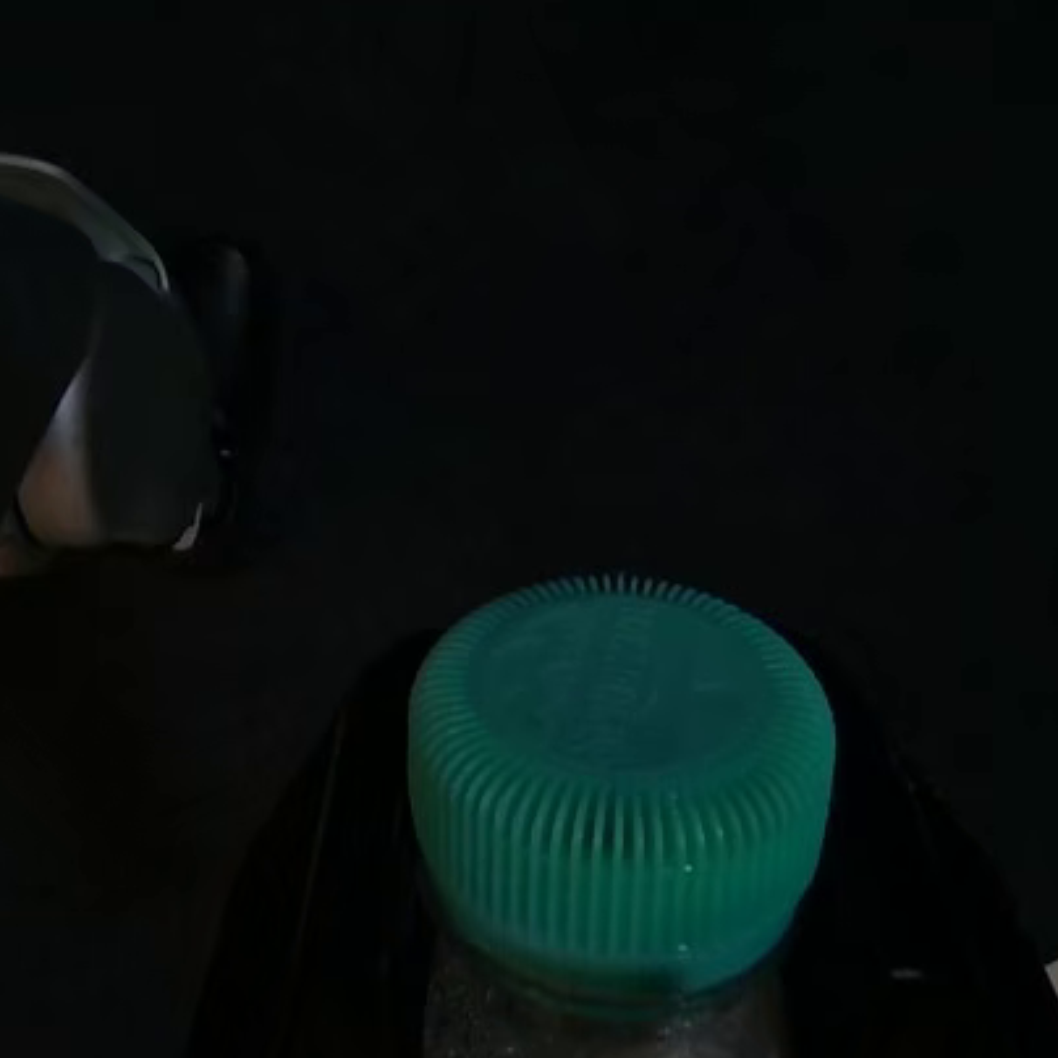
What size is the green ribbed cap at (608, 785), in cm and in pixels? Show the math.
Physical size ≈ 2.7 cm
Edges: (409, 761), (825, 813)
Apparent size = √((825 − 409)² + (813 − 761)²) = 419 px
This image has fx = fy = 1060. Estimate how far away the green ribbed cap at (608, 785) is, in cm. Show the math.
Depth = focal length × physical size / apparent size = 1060 × 2.7 / 419 = 6.8 cm
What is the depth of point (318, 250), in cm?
56.6
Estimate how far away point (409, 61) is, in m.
0.55
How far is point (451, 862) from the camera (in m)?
0.07
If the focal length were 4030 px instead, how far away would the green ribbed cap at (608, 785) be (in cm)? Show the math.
Depth = focal length × physical size / apparent size = 4030 × 2.7 / 419 = 26.0 cm
